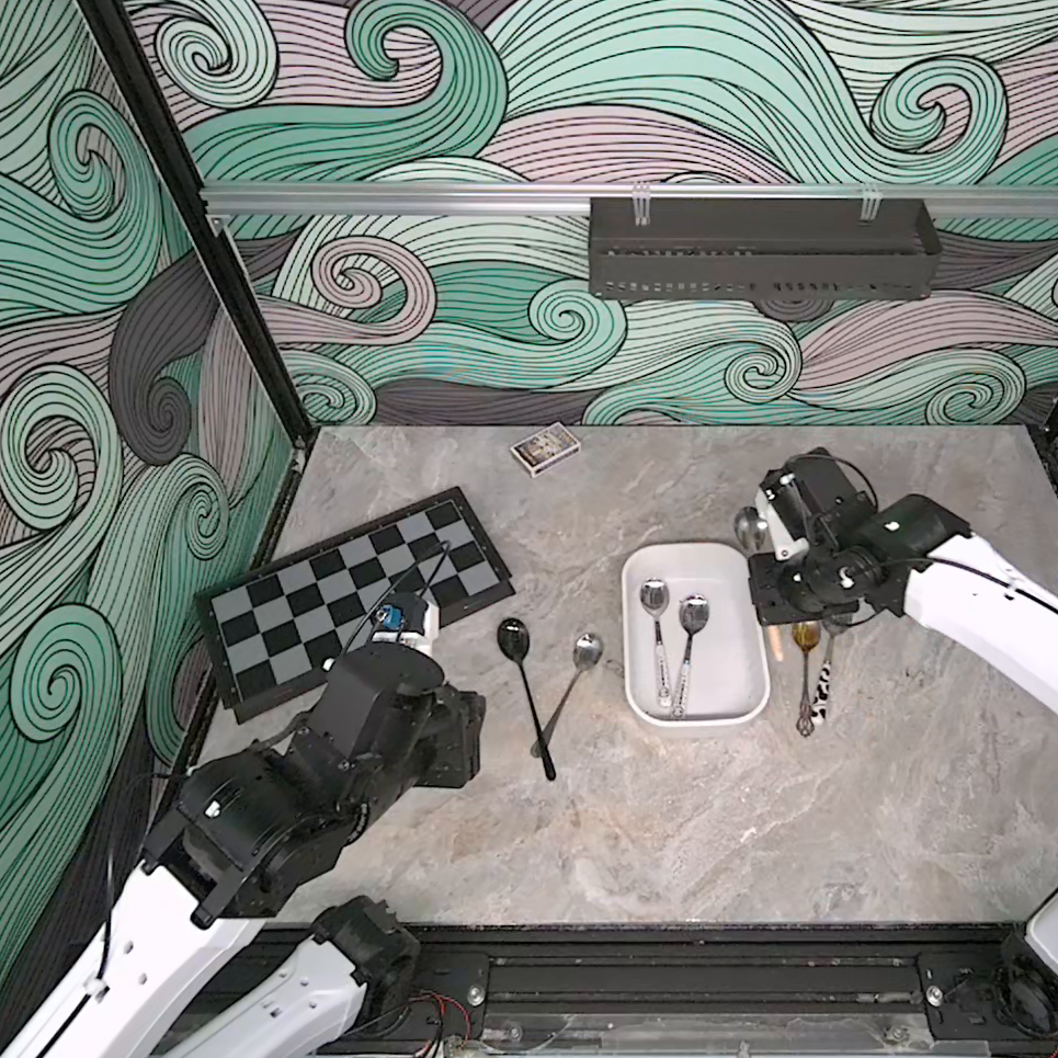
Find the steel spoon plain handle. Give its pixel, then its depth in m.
(588, 649), 0.973 m
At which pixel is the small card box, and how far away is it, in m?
(542, 450), 1.191 m
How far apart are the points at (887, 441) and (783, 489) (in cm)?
63.2
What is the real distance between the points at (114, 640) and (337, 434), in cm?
47.0
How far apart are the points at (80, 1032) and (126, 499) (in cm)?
60.5
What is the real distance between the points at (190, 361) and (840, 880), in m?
0.970
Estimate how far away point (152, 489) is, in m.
0.916
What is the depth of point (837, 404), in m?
1.248
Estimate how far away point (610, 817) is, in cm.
86.3
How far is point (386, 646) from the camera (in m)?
0.532
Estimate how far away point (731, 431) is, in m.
1.253
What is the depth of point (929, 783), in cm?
88.5
